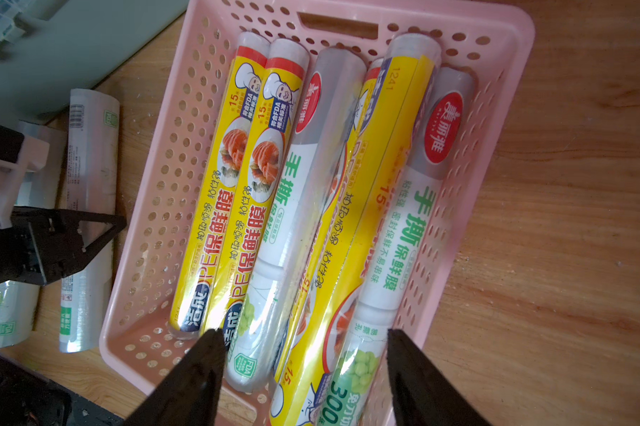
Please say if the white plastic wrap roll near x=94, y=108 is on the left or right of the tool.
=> Easy: left.
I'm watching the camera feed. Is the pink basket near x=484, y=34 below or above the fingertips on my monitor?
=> The pink basket near x=484, y=34 appears above the fingertips in the 2D image.
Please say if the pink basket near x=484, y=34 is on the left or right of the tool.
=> Easy: right.
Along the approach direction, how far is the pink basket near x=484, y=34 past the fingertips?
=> It's 12.5 cm.
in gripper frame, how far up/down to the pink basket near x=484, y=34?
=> In the tool frame, the vertical correction needed to align with the pink basket near x=484, y=34 is 11.3 cm up.
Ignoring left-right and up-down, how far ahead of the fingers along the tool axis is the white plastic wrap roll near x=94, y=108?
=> I'd say 26.5 cm.
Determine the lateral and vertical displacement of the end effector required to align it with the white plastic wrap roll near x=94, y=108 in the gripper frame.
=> The gripper should go 28.2 cm to the left and 5.8 cm up.
